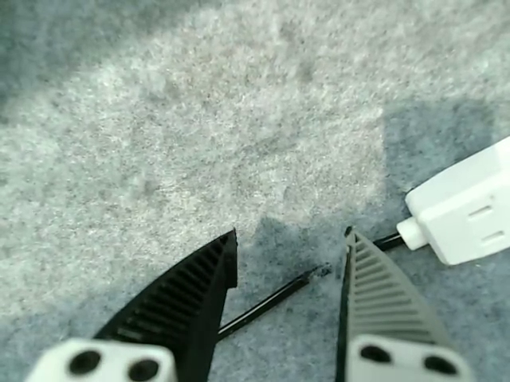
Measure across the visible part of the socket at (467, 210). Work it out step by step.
Physical span ≈ 3.2 cm
Edge pixels: (446, 169), (490, 254)
Span in pixels = √((490 − 446)² + (254 − 169)²) = 96 px
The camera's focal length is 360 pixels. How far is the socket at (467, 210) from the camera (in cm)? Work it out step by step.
Distance from the camera = focal length × physical span / span in pixels = 360 × 3.2 / 96 = 12.0 cm
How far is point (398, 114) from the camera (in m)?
0.12
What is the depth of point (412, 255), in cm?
14.9
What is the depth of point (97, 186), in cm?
13.9
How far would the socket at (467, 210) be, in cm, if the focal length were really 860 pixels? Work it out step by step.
Distance from the camera = focal length × physical span / span in pixels = 860 × 3.2 / 96 = 28.7 cm
